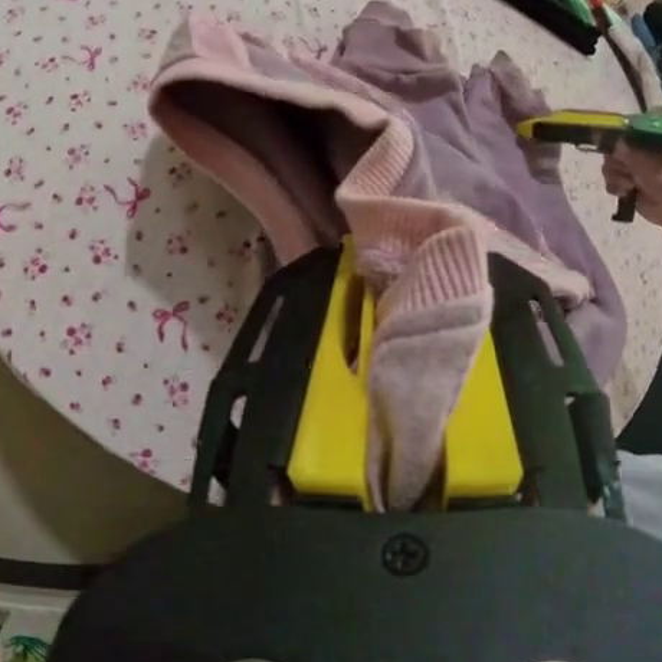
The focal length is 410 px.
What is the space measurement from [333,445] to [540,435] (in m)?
0.038

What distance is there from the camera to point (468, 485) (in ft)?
0.214

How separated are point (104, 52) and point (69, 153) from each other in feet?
0.313

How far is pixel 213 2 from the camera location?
11.55 inches

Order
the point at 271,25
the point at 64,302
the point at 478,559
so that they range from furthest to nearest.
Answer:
1. the point at 271,25
2. the point at 64,302
3. the point at 478,559

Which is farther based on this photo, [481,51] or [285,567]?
[481,51]

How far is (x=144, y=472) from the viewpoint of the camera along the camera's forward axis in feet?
0.809

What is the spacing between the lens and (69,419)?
0.231 meters

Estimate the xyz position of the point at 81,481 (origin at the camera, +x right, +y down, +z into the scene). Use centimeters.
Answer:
(-16.0, 10.1, 23.2)

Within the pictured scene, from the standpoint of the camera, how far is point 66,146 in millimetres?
241

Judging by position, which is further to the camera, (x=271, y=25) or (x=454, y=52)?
(x=454, y=52)

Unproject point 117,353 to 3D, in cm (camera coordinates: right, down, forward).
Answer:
(-13.7, 1.9, 24.7)

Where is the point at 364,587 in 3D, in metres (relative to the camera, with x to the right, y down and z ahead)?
(0.003, 0.036, 0.051)

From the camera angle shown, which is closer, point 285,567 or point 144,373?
point 285,567

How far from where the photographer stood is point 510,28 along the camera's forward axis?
49.2cm

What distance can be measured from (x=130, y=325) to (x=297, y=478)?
221mm

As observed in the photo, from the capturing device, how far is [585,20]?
566mm

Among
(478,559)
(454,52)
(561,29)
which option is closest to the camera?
(478,559)

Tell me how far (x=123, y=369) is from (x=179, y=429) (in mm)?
51

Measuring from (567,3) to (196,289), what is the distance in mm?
891

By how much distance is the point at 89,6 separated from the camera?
246 mm

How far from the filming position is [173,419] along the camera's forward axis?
256 millimetres

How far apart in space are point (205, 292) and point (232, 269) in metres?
0.026
